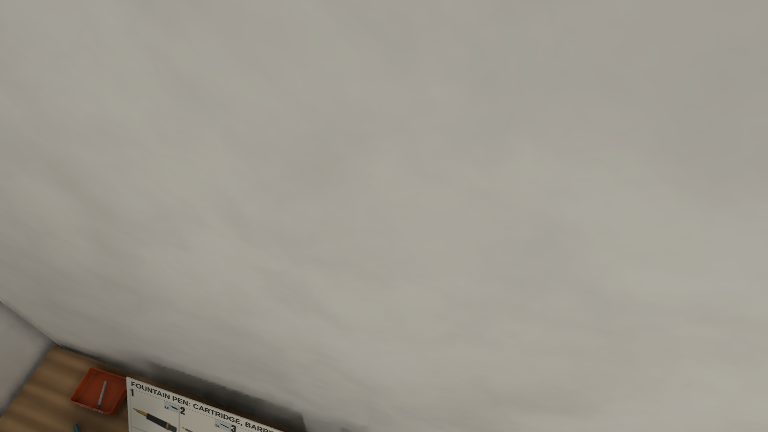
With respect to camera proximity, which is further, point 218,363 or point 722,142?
point 218,363

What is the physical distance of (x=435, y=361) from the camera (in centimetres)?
69.9

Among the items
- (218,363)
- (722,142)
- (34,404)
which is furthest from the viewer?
(34,404)

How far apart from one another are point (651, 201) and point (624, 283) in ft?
0.357

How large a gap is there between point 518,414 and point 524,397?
0.264 ft

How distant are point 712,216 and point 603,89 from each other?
0.432 feet

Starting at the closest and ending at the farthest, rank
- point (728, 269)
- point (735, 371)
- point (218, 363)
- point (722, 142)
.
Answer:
point (722, 142) → point (728, 269) → point (735, 371) → point (218, 363)

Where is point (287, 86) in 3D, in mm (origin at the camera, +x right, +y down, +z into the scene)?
(-71, -95, 364)

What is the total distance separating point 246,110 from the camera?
399 mm

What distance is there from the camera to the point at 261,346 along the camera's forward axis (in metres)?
0.896

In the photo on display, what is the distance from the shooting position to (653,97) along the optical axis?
0.283 m

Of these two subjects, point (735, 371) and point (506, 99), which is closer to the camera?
point (506, 99)

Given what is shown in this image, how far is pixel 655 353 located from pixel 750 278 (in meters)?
0.157

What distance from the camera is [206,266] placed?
68.0 centimetres

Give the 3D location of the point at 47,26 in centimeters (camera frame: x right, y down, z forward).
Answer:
(-26.7, -15.0, 39.2)

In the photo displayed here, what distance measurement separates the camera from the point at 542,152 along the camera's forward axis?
1.115 ft

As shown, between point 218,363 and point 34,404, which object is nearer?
point 218,363

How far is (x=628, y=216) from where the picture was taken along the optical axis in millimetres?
363

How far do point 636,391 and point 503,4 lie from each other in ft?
1.659

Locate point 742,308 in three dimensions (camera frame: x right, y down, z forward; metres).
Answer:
(0.294, 0.076, 0.405)

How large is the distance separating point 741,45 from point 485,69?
12.9cm

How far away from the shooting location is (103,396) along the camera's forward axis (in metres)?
1.408

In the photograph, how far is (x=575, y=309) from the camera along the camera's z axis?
19.00 inches
